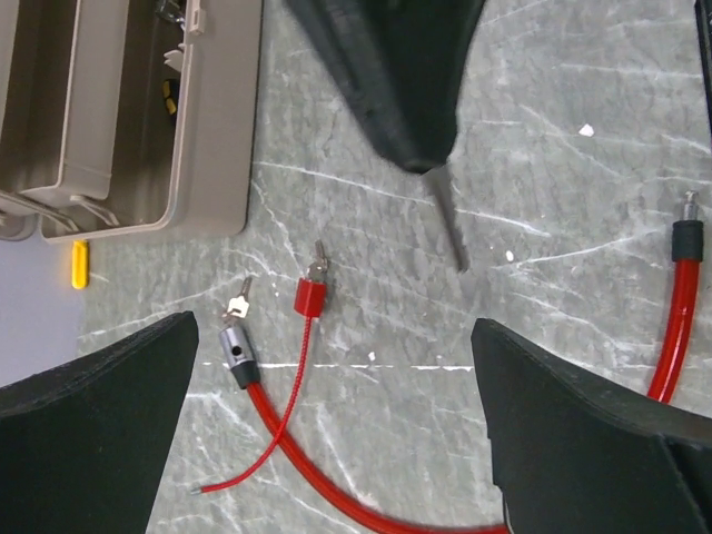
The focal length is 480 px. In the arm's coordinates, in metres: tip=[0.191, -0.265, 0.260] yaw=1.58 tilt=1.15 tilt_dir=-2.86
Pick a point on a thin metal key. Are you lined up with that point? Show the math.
Thin metal key: at (438, 177)
Spot straight below the gripper: (518, 348)
Error right in the picture: about 0.039 m, ignoring height (the point only appears left of the landing spot because of the viewpoint)
Error up in the picture: about 0.038 m
Picture right, in the arm's axes = (cos(yaw), sin(yaw)) = (cos(1.58), sin(1.58)) = (-0.009, 1.000)
Picture up, in the arm's axes = (-sin(yaw), cos(yaw)) = (-1.000, -0.009)
Move = error right * picture right + error up * picture up = 0.039 * (-0.009, 1.000) + 0.038 * (-1.000, -0.009) = (-0.038, 0.039) m
Target = tip + move = (0.191, -0.265) + (-0.038, 0.039) = (0.153, -0.226) m
Distance to move = sqrt((-0.038)^2 + 0.039^2) = 0.054 m
Lined up (within 0.02 m)? 0.054 >= 0.02, so no
